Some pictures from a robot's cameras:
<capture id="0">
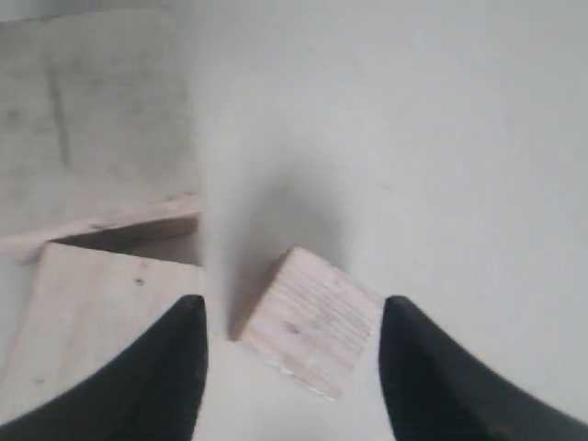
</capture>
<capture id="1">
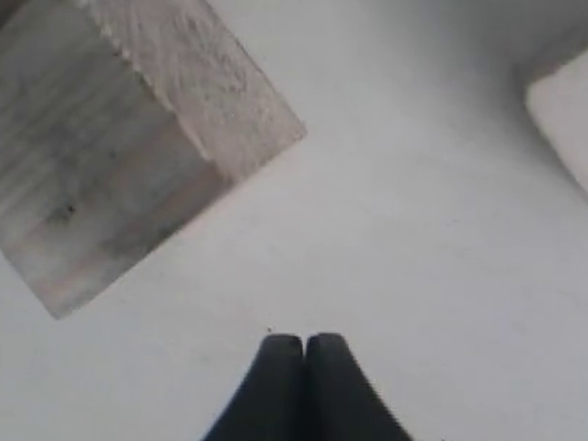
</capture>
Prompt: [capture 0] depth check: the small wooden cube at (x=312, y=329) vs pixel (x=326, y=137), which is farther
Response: Looks like pixel (x=326, y=137).

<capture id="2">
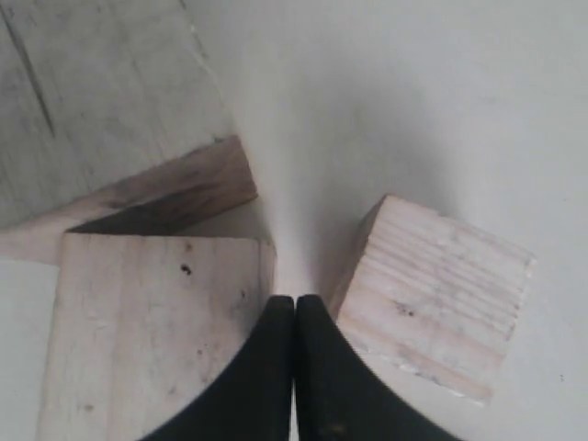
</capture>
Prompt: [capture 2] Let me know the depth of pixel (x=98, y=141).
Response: 11.8 centimeters or so.

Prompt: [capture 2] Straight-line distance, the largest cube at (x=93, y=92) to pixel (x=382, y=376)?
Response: Around 14.6 centimeters, point to point.

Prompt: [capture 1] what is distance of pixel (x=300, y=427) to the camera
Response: Looks like 10.1 centimeters.

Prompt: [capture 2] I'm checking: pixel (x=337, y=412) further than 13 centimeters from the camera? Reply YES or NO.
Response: NO

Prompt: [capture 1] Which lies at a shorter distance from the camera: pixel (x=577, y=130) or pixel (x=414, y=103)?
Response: Closer: pixel (x=577, y=130)

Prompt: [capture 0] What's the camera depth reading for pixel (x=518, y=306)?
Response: I'd estimate 27.0 centimeters.

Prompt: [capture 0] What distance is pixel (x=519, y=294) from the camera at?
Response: The depth is 27.2 centimeters.

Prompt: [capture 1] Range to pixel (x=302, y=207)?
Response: Around 17.7 centimeters.

